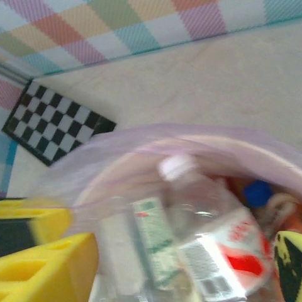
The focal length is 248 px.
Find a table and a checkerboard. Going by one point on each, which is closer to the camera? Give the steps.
Table: at (266, 82), depth ≈ 49.7 cm
Checkerboard: at (53, 126), depth ≈ 65.5 cm
Comparison: 49.7 < 65.5
Closer: table
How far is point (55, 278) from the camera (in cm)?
6.5
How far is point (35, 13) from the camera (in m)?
0.560
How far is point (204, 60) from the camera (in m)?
0.568
